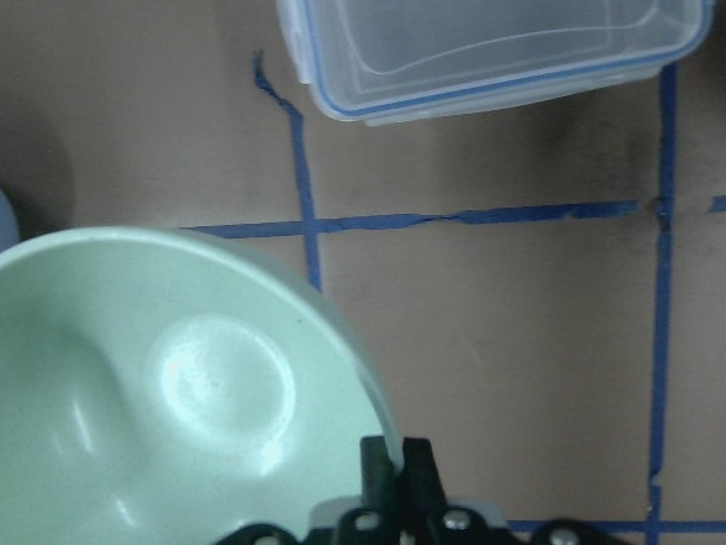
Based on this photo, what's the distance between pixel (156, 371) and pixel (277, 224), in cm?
Straight line: 21.5 cm.
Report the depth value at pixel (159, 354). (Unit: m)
Somewhere near 0.199 m.
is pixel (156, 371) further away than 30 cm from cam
no
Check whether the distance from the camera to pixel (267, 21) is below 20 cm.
no
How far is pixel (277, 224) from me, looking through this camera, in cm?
It's roughly 40.5 cm from the lens.
